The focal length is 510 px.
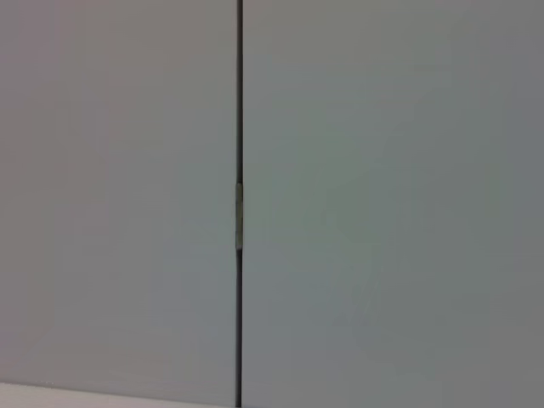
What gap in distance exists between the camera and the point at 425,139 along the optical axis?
13.29 inches

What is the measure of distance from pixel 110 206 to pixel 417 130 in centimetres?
22.7

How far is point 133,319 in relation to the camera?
400mm

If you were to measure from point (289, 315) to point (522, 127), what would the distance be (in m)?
0.201

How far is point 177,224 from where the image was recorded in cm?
37.9

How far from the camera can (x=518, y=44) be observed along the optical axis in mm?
320

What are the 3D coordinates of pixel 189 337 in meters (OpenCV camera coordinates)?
(-0.067, 0.101, 0.394)

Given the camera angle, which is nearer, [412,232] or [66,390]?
[412,232]

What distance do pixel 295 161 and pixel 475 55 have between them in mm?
131

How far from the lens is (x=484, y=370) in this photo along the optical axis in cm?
35.8

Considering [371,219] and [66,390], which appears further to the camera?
[66,390]

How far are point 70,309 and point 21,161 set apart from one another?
12.0cm

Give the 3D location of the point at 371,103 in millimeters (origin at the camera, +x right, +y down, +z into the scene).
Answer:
(62, -67, 339)

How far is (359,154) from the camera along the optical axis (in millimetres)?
346

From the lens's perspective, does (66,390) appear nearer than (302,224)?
No

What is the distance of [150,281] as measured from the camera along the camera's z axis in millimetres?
391

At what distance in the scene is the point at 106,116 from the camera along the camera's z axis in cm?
37.3

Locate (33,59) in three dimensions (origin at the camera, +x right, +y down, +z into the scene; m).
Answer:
(-0.176, -0.105, 0.374)

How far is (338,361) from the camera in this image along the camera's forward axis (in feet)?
1.234

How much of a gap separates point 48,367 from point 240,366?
160 mm

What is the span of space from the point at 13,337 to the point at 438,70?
15.08 inches
